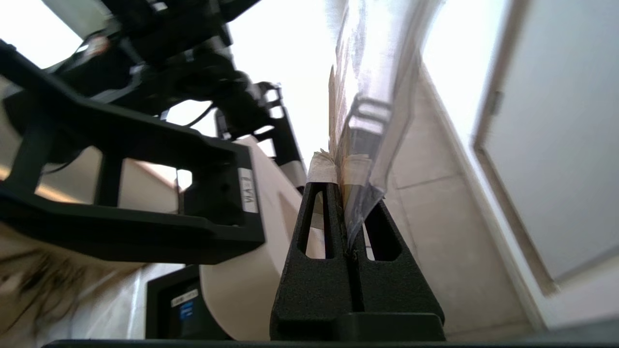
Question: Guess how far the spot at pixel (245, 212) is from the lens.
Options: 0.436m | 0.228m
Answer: 0.228m

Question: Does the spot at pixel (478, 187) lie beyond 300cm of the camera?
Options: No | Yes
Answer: No

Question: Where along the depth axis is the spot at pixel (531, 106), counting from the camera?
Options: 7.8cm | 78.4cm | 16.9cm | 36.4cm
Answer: 78.4cm

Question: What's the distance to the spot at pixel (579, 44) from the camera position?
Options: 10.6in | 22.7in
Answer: 22.7in

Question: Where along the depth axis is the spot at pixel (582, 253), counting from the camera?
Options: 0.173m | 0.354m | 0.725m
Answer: 0.725m

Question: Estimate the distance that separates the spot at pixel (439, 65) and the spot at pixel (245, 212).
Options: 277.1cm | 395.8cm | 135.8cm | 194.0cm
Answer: 135.8cm

